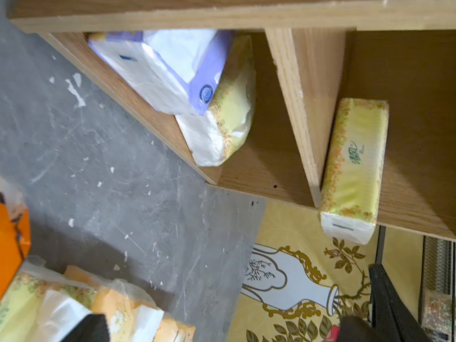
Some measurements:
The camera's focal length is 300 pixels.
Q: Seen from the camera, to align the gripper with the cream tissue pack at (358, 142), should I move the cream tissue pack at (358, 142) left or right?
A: Left.
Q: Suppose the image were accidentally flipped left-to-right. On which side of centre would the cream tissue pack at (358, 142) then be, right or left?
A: Left.
